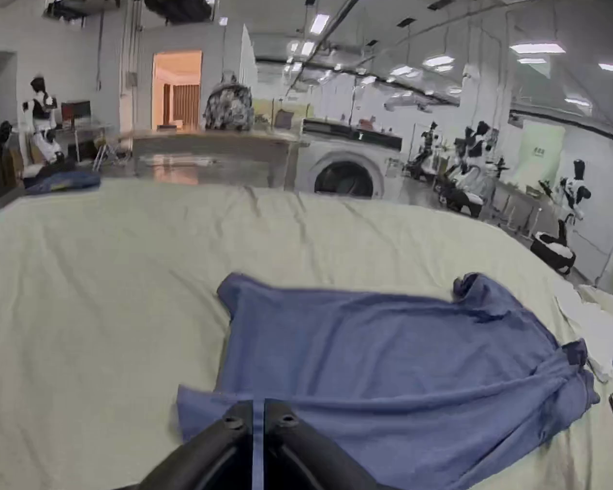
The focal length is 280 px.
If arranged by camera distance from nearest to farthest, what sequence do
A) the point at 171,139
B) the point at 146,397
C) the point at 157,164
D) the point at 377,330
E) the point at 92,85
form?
the point at 146,397 → the point at 377,330 → the point at 171,139 → the point at 157,164 → the point at 92,85

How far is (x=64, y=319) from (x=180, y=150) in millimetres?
1168

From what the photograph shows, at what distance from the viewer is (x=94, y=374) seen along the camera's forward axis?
19.8 centimetres

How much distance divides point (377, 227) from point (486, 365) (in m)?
0.467

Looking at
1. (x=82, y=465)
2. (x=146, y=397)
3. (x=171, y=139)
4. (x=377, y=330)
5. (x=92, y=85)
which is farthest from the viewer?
(x=92, y=85)

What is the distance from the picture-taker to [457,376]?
31.4cm

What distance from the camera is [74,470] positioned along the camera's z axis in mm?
111

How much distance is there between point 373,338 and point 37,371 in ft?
1.350

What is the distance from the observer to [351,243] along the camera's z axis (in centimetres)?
61.2

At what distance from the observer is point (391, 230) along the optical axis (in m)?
0.746

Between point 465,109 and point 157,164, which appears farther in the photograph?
point 465,109

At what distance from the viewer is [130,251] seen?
0.416 metres

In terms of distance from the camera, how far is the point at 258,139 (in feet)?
4.083

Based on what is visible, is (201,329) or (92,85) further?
(92,85)

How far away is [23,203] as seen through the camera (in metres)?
0.523

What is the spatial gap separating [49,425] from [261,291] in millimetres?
304

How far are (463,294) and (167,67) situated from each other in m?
7.075

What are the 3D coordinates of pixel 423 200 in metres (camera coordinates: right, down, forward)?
(2.101, -0.829, 4.724)

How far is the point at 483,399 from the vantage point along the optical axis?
0.927ft

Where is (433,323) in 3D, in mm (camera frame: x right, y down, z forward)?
(206, 117, 405)

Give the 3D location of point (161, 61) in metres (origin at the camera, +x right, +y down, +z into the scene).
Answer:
(-3.069, -4.445, 4.953)

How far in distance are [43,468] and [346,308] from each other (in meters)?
0.409

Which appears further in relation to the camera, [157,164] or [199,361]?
[157,164]
